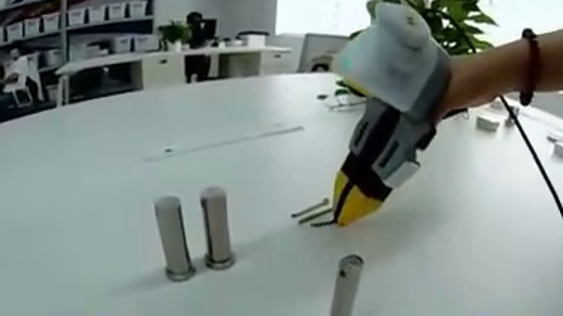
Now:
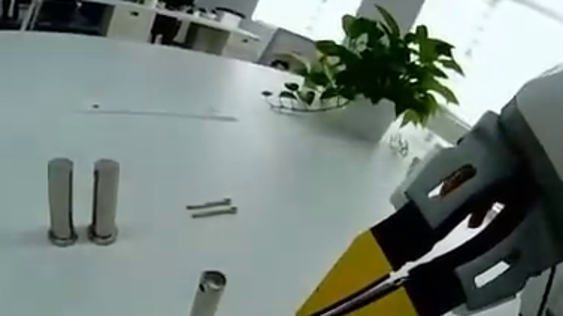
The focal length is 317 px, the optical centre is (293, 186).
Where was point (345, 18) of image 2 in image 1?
[369, 5]
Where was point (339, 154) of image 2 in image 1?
hidden
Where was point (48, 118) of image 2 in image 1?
[126, 172]
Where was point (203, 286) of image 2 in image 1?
[344, 272]
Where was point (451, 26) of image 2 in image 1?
out of view
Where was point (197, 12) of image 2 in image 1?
[222, 43]
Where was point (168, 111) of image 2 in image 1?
[238, 136]
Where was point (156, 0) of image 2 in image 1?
[179, 44]
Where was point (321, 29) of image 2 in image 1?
[346, 22]
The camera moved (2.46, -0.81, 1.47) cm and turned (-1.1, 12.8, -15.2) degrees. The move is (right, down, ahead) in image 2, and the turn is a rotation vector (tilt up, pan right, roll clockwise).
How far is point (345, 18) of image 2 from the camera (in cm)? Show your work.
Same point in image 1: (369, 5)
Lens distortion: too large to triangulate
Depth: about 79.4 cm
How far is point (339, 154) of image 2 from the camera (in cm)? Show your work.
Same point in image 1: hidden, so can't triangulate
Depth: about 63.9 cm
